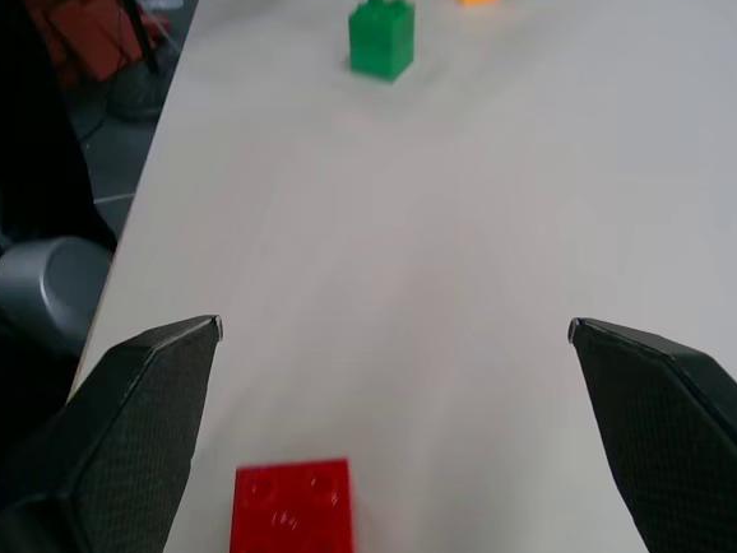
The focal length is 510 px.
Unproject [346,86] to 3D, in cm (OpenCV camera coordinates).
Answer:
(-1.5, -12.5, 33.0)

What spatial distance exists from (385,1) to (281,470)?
287 mm

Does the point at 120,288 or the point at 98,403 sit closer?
the point at 98,403

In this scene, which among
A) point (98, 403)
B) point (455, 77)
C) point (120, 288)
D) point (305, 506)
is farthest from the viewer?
point (455, 77)

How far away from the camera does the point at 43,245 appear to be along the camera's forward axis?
0.36 m

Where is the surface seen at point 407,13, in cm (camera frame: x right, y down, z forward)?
(2.4, -16.0, 30.6)

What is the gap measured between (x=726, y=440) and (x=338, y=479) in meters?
0.09

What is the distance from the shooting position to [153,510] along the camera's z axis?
2.70 inches

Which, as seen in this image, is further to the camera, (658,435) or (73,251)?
(73,251)

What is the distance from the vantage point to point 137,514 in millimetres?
64

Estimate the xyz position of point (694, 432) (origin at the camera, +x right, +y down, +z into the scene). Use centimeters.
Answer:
(4.3, 2.1, 6.5)

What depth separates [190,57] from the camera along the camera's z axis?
1.223 feet

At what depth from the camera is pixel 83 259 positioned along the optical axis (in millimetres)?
381

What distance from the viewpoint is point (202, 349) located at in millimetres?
93

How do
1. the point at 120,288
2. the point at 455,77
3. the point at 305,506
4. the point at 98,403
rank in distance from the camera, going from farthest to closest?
the point at 455,77
the point at 120,288
the point at 305,506
the point at 98,403

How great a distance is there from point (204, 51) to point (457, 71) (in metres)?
0.19

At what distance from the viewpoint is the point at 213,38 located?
1.274 ft

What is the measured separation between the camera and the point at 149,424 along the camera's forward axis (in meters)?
0.07

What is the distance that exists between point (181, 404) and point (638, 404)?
0.07 meters

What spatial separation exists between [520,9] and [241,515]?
401mm

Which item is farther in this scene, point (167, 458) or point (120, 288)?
point (120, 288)

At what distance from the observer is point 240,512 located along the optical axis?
0.413ft

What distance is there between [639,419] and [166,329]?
0.08 metres
